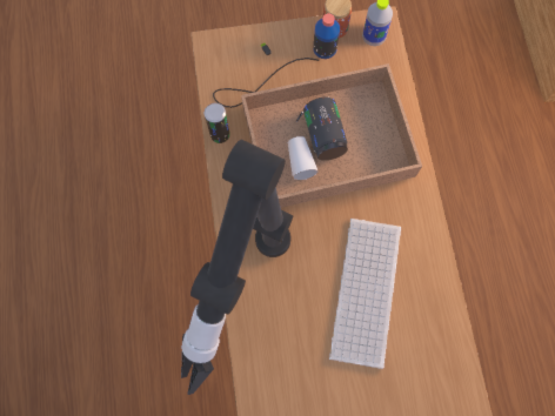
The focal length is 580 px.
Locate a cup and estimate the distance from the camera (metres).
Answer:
(301,159), 1.470 metres

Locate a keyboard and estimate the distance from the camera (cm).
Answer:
(366, 294), 141.5 cm

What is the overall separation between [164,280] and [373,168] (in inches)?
45.04

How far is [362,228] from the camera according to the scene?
1464 mm

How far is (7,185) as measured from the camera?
2462 mm

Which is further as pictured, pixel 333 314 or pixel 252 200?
pixel 333 314

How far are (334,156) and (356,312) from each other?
0.407m

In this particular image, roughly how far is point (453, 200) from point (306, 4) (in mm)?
1140

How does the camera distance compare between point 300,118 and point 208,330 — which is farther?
point 300,118

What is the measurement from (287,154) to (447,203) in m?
1.123

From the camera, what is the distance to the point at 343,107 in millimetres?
1584

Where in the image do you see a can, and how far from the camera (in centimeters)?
[216, 122], 143.6 centimeters

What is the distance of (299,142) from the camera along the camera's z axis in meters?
1.489

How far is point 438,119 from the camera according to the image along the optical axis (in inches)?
100.06

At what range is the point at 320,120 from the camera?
4.846 ft

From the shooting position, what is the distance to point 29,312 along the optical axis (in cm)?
229.7

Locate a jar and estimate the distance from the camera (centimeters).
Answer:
[326, 128], 146.8 centimeters

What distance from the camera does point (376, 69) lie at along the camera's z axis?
1543 millimetres

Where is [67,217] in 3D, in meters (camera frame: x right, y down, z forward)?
(-0.874, 0.042, 2.415)

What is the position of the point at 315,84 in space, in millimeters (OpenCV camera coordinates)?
(101, -327, 1537)

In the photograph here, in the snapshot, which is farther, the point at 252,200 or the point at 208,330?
the point at 208,330
